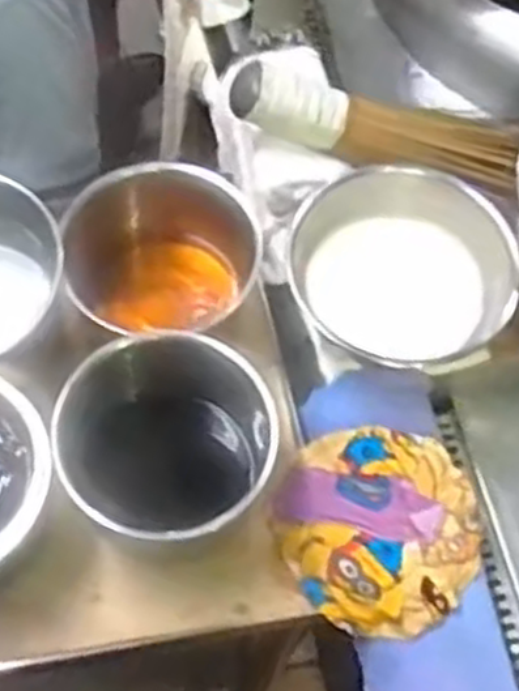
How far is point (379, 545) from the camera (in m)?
0.695
